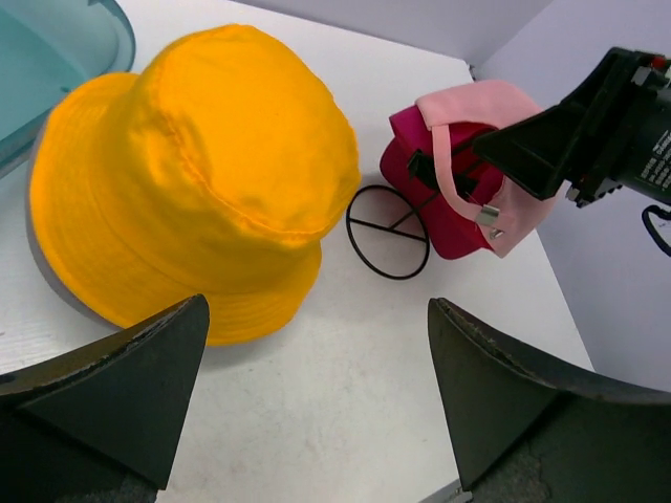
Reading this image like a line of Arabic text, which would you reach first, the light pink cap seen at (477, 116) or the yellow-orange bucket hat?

the light pink cap

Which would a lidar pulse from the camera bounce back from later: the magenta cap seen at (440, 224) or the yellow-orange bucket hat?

the magenta cap

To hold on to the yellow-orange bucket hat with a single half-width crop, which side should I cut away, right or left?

right

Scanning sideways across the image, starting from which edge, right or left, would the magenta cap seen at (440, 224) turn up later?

left

